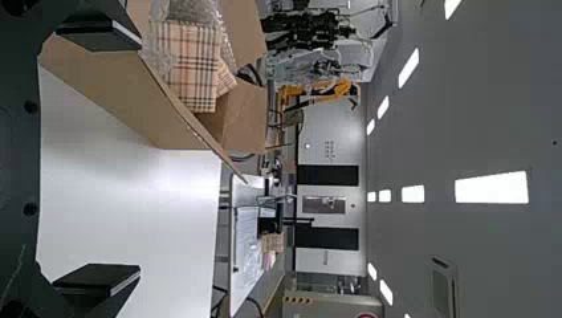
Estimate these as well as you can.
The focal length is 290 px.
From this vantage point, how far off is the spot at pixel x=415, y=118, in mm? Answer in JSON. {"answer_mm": 5173}
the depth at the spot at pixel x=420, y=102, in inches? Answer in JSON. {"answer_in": 193.9}
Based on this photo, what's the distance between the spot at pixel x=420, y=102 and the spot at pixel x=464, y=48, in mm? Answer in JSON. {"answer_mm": 1585}
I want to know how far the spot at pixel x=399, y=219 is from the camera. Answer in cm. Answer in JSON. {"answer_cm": 609.5}
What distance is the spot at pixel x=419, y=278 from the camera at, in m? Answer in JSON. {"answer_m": 4.793}
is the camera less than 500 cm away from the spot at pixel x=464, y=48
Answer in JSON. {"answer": true}
